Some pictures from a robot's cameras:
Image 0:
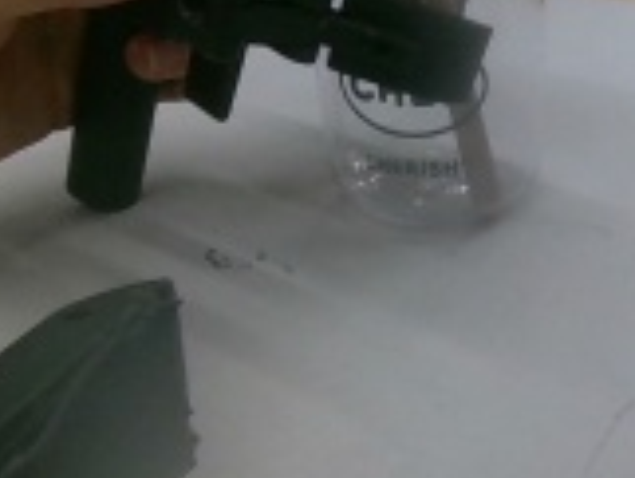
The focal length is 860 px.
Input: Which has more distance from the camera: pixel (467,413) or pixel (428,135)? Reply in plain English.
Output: The more distant is pixel (428,135).
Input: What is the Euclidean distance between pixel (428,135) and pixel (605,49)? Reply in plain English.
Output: Around 194 mm, point to point.
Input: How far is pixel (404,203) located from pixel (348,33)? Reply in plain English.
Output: The distance is about 61 mm.
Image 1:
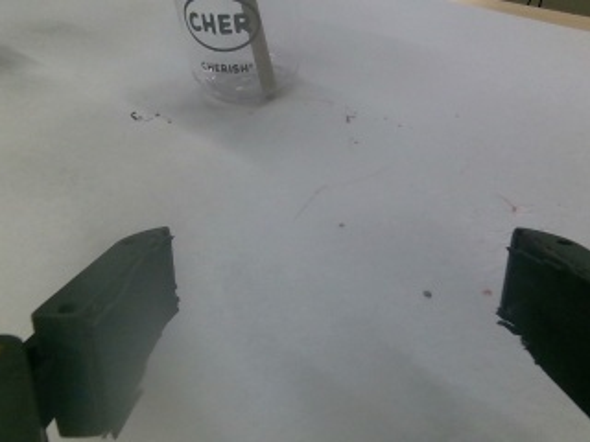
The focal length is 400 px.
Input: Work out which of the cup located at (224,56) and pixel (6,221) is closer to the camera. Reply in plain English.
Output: Pixel (6,221) is closest.
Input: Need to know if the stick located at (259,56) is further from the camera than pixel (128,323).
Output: yes
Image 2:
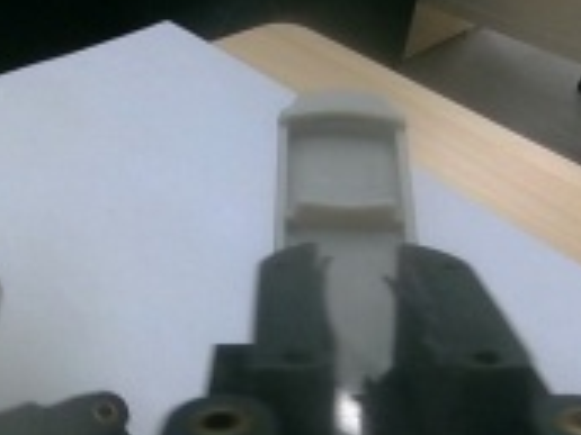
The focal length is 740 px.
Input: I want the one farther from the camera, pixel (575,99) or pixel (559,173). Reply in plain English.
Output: Farther: pixel (575,99)
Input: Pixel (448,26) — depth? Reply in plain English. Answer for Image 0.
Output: Its depth is about 225 mm.
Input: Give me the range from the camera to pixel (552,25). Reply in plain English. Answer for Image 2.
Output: It's roughly 1402 mm from the lens.
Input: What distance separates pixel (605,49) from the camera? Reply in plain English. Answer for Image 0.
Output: It's roughly 397 mm from the lens.
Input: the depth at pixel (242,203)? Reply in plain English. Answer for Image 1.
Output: I'd say 188 mm.
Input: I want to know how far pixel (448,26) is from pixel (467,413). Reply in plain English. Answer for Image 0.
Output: roughly 100 mm
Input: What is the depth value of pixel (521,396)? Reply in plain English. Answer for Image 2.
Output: It's about 75 mm away.
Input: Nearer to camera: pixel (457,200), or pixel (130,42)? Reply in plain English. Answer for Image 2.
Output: Going with pixel (457,200).
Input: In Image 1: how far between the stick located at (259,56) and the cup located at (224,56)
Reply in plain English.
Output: Around 20 mm.
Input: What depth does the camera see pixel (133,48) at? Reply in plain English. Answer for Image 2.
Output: Pixel (133,48) sits about 458 mm away.
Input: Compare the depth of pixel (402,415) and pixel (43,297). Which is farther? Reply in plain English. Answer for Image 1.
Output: Pixel (43,297) is the more distant one.
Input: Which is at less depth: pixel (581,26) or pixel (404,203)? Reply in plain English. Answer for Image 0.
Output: That would be pixel (404,203).
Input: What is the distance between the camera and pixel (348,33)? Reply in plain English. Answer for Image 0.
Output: Somewhere near 224 mm.
